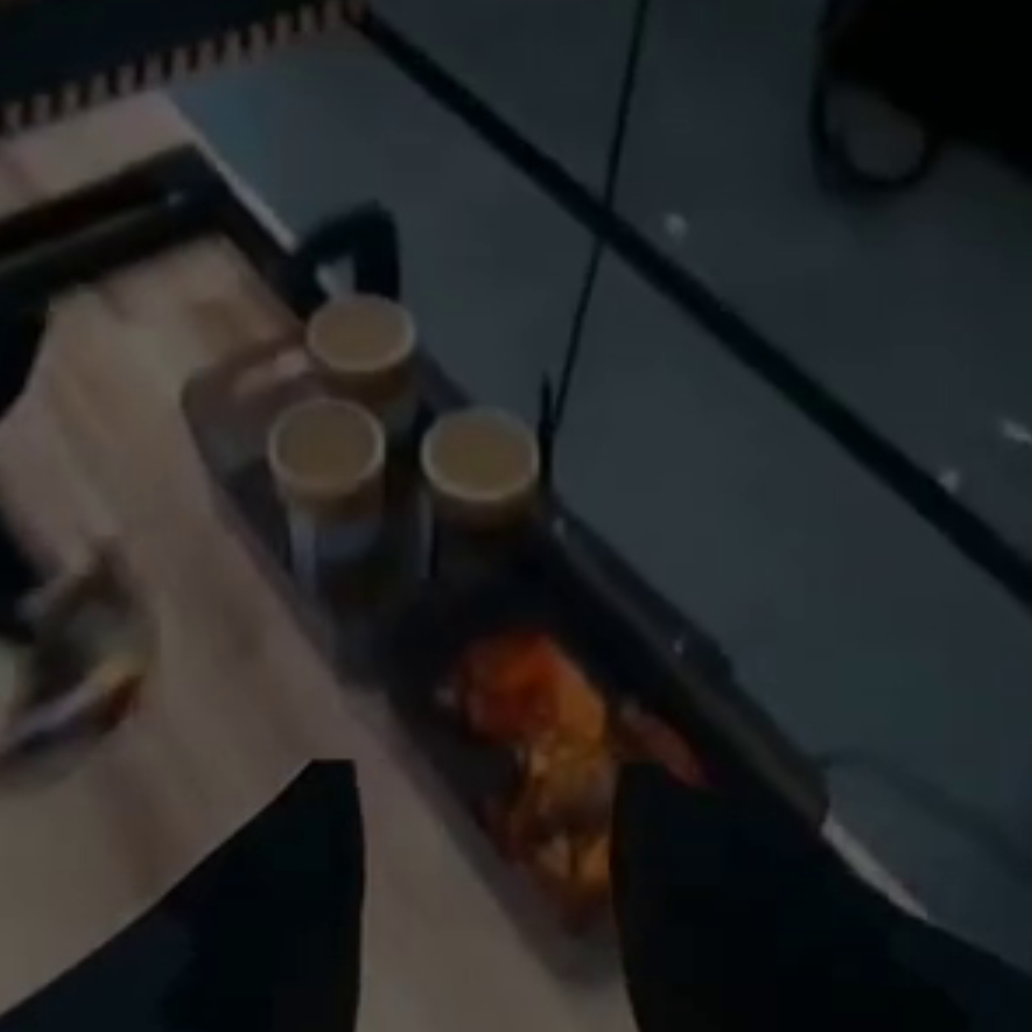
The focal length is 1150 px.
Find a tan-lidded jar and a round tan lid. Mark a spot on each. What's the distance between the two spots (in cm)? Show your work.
Tan-lidded jar: at (358, 327), depth: about 61.5 cm
Round tan lid: at (481, 449), depth: about 56.9 cm
Offset in the image plane: about 9.6 cm
Depth offset = 61.5 - 56.9 = 4.6 cm
Total distance = sqrt(offset in the image plane^2 + depth offset^2) = sqrt(9.6^2 + 4.6^2) = 10.6 cm
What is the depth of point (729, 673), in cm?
56.0
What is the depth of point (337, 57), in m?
2.486
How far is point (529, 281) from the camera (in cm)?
207.6
